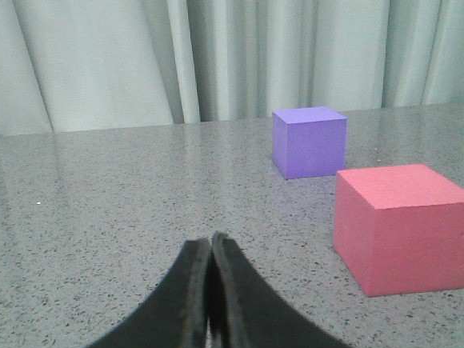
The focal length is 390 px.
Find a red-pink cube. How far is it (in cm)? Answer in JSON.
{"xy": [397, 226], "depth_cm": 21.8}
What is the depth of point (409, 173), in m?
0.255
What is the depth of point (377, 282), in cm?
23.1
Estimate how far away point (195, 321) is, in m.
0.076
